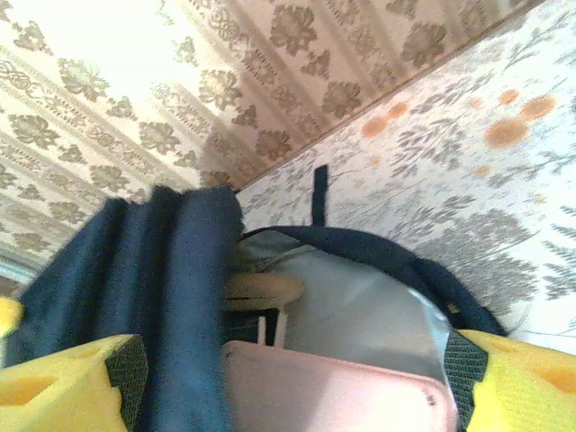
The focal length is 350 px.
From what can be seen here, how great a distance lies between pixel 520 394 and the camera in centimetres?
6.5

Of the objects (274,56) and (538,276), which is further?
(274,56)

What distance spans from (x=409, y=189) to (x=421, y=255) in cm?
9.2

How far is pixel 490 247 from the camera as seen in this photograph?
13.14 inches

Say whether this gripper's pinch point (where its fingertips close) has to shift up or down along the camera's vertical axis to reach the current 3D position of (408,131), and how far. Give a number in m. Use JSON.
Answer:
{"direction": "up", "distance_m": 0.150}

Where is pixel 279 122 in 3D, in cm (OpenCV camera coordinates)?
(-1.9, -15.7, 59.4)

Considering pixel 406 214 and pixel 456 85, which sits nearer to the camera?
pixel 406 214

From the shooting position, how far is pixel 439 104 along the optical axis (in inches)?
18.40

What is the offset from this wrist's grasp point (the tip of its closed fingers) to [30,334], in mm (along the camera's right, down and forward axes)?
(-156, 35, 114)

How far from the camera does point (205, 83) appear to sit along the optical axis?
533 mm

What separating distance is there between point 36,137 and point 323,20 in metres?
0.50

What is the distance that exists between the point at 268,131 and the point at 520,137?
373 millimetres

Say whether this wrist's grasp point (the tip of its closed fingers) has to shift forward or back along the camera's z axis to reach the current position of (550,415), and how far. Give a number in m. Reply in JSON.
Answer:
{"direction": "back", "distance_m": 0.035}

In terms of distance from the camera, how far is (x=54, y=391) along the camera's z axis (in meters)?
0.06

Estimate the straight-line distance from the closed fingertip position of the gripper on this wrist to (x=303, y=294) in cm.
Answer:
29.1

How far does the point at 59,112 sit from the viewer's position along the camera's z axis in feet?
1.80

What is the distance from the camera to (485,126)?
406mm

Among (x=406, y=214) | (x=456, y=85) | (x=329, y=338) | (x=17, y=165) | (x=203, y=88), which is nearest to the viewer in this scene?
(x=329, y=338)

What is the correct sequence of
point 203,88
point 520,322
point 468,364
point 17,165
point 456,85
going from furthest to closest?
1. point 17,165
2. point 203,88
3. point 456,85
4. point 520,322
5. point 468,364

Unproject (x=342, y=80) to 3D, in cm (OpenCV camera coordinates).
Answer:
(8.1, -21.1, 54.7)

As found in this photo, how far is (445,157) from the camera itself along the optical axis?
1.375 feet

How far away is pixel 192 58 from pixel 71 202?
15.62 inches

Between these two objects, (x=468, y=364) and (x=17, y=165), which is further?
(x=17, y=165)

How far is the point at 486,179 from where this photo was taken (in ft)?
1.22

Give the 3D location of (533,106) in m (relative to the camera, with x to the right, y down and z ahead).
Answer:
(0.268, -0.120, 0.383)

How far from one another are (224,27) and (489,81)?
35.4cm

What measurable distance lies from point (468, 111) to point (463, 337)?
0.42 meters
